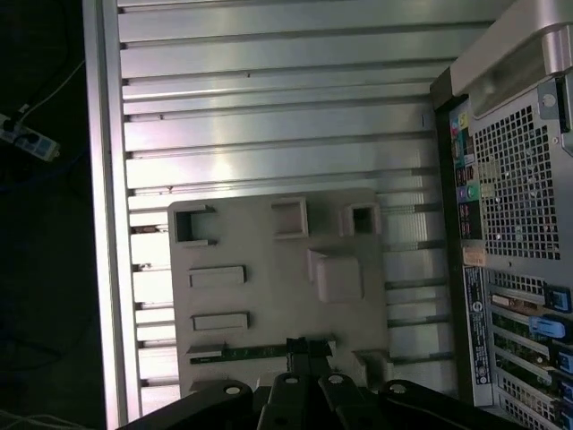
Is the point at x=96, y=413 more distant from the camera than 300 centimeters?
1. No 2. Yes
1
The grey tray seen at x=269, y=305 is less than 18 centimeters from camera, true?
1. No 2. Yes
1
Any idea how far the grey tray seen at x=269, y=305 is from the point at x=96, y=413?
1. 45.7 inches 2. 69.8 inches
1
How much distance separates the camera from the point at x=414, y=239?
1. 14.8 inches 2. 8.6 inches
1
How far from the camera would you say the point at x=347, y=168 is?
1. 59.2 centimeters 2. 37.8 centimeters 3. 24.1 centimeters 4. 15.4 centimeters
2
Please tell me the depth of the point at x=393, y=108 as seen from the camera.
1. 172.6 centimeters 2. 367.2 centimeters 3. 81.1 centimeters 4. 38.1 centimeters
4
